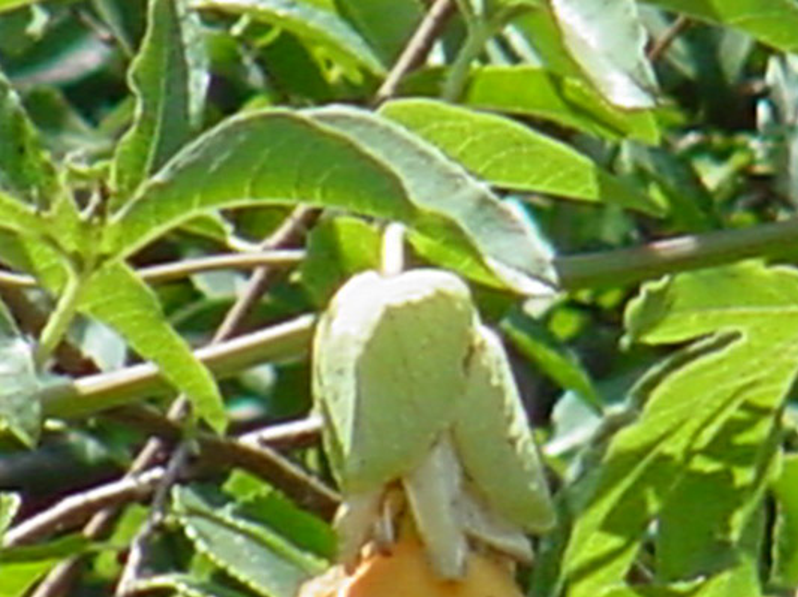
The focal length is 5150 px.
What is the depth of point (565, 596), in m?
0.889
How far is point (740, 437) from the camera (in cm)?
91.4
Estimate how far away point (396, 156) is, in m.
0.756
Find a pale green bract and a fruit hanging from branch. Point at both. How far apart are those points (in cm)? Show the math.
Pale green bract: at (424, 416), depth ≈ 77.1 cm
Fruit hanging from branch: at (427, 588), depth ≈ 76.8 cm
Offset in the image plane ≈ 2.6 cm
Depth offset = 77.1 − 76.8 = 0.3 cm
Straight-line distance = √(offset in the image plane² + depth offset²) = √(2.6² + 0.3²) = 2.6 cm
